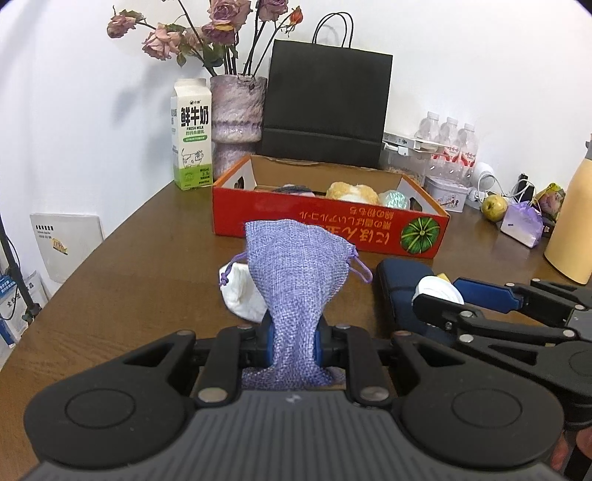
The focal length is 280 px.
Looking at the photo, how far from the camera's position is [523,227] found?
45.7 cm

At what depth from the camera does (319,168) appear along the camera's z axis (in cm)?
53.0

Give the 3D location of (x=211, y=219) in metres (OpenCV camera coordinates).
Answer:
(-0.128, -0.041, 0.415)

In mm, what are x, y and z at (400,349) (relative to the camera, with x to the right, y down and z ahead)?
(36, 35, 83)

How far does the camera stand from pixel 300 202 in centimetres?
33.5

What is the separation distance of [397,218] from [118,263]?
1.172 feet

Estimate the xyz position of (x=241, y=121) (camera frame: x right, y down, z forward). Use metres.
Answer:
(-0.105, -0.250, 0.504)

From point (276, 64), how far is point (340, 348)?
547 millimetres

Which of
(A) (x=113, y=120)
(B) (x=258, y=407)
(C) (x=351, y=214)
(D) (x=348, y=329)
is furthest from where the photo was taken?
(A) (x=113, y=120)

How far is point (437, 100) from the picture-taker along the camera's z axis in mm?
572

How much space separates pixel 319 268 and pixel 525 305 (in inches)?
5.98

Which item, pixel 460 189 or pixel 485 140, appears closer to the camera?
pixel 460 189

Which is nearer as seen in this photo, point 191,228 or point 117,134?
point 191,228

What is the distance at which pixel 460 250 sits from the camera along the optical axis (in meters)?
0.401

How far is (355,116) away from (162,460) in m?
0.582

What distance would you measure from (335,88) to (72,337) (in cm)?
57.9

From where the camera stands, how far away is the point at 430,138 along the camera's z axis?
1.986 feet

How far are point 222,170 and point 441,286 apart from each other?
19.98 inches

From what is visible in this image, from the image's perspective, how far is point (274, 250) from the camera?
0.557 ft

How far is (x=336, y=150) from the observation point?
54.5 cm

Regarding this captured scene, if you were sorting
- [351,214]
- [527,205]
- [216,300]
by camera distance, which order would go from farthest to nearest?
[527,205] > [351,214] > [216,300]

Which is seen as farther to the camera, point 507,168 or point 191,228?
point 507,168

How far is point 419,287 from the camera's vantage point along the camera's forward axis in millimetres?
184
